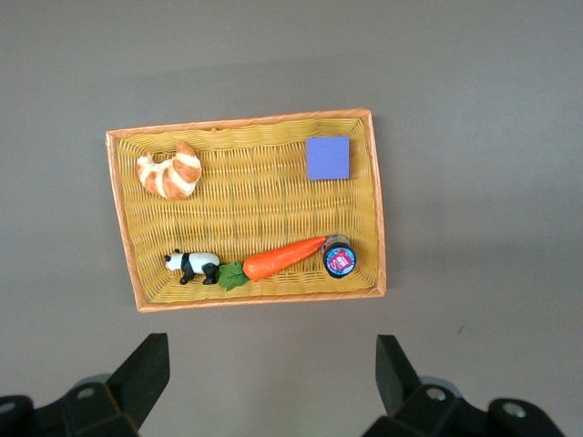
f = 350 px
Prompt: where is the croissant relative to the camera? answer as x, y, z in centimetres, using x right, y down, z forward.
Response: (-18.3, -6.7, 53.4)

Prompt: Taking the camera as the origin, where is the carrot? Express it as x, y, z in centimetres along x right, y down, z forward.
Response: (-5.5, 7.0, 56.2)

